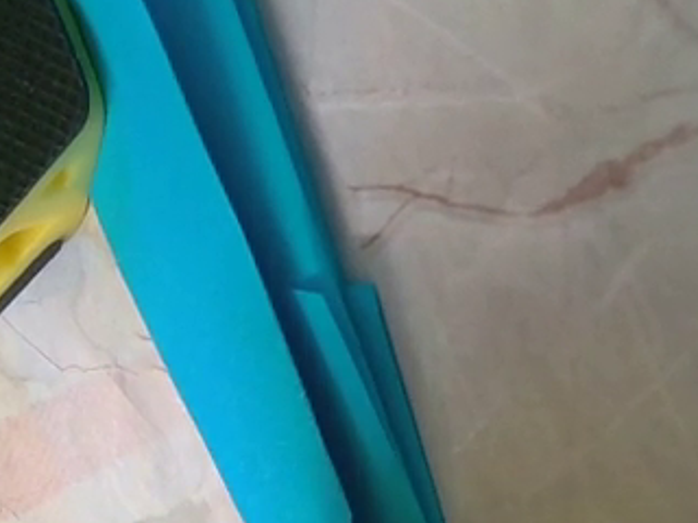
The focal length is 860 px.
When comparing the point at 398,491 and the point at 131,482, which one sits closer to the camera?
the point at 398,491

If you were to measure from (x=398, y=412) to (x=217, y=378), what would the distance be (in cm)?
2.5

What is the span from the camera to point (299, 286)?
7.7 cm

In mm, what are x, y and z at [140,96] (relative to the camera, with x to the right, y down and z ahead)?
(-20, -16, 82)

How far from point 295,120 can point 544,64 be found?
1.02 inches

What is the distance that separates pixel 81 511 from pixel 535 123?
140 mm

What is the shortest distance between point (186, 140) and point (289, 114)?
1.2 cm

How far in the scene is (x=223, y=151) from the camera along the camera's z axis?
0.078m

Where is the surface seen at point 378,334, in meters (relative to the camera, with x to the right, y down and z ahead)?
(0.002, 0.006, 0.074)

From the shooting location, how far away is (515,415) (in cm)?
6.6

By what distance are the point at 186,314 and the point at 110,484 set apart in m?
0.068

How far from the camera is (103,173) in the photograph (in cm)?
9.3

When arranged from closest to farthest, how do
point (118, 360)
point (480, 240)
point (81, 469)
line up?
point (480, 240)
point (118, 360)
point (81, 469)

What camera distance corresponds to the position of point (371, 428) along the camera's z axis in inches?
3.02

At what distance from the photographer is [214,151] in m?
0.079

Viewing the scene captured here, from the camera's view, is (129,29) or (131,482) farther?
(131,482)

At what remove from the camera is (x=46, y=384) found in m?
0.152

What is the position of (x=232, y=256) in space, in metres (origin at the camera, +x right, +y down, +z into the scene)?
(-0.011, 0.000, 0.081)

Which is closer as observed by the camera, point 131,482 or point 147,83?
point 147,83

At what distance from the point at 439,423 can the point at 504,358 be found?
0.038ft

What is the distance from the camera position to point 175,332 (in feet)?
0.315

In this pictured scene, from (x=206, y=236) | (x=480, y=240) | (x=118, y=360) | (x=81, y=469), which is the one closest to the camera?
(x=480, y=240)

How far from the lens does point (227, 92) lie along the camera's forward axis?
0.075 meters
